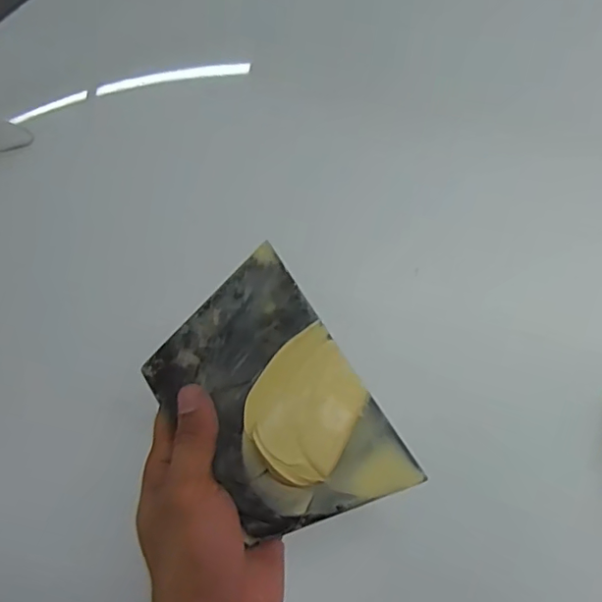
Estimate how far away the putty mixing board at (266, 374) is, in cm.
29.4
